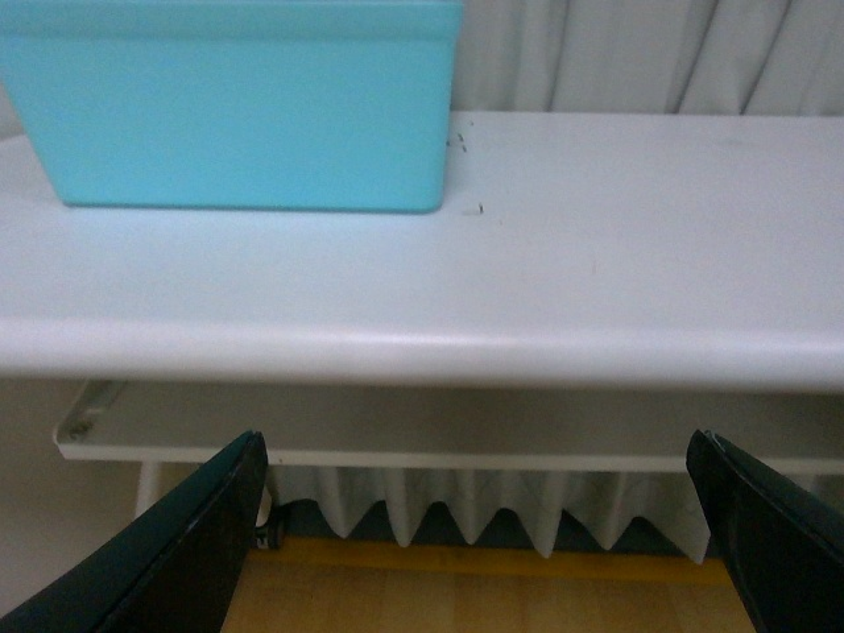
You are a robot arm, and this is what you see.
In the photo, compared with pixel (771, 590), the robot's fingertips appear higher.
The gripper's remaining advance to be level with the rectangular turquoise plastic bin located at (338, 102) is 245 mm.
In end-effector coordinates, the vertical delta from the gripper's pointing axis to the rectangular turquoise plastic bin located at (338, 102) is 29 mm up.
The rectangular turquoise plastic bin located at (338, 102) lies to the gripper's left.
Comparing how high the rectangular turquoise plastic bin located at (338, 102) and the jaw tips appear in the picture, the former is higher.
